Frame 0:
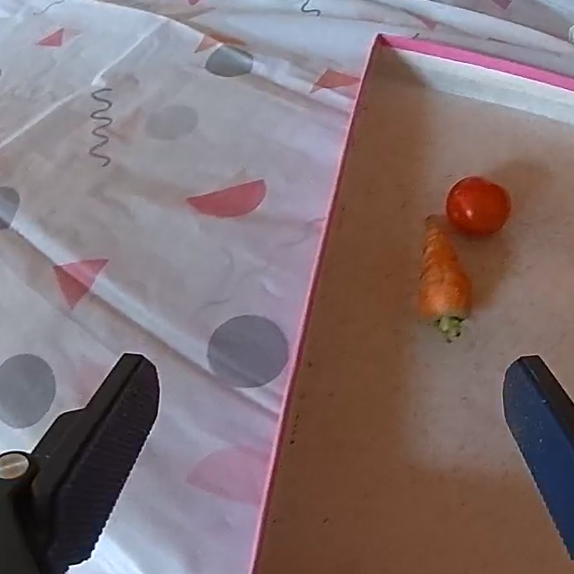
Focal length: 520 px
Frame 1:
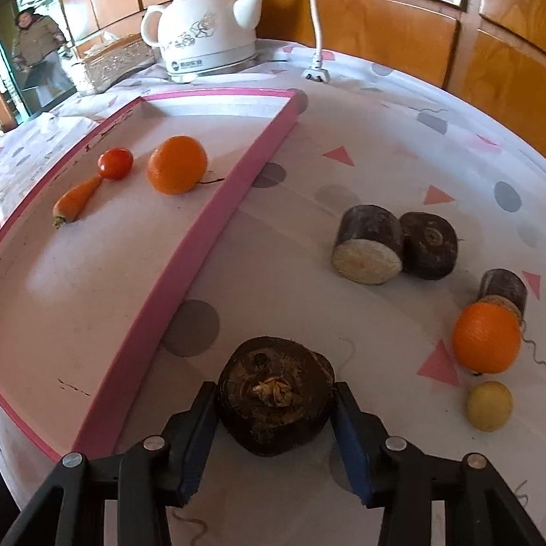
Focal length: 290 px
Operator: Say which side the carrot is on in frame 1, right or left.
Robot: Left.
